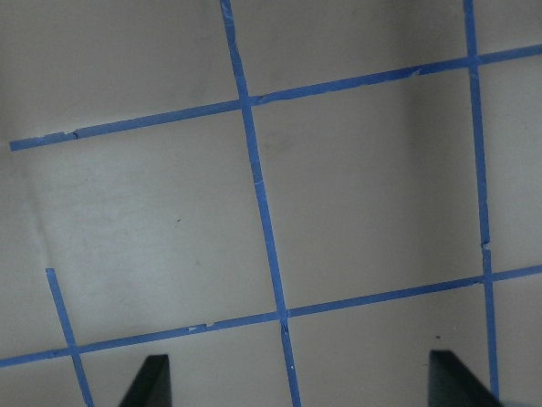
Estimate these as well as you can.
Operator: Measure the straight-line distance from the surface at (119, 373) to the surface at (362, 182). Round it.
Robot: 36cm
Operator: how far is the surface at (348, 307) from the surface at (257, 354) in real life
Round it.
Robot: 12cm
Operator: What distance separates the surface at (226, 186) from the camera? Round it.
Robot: 46cm
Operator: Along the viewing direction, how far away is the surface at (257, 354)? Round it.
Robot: 50cm
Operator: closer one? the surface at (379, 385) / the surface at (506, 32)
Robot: the surface at (506, 32)
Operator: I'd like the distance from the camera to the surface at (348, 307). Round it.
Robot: 49cm
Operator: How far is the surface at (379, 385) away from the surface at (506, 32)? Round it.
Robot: 42cm
